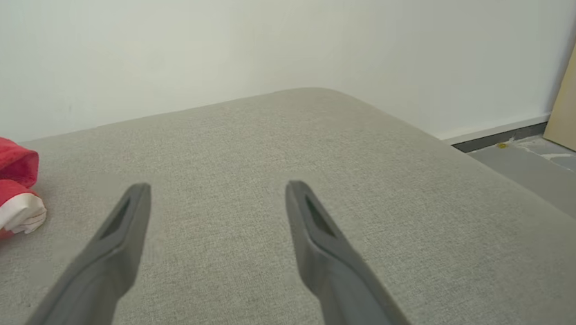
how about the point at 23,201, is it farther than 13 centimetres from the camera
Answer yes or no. yes
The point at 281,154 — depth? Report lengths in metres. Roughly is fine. 0.37 metres
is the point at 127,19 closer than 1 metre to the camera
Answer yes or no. yes
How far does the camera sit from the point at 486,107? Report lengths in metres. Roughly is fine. 0.98 metres
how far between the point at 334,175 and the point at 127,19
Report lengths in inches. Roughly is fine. 20 inches
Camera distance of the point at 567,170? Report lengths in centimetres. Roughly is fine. 92 centimetres
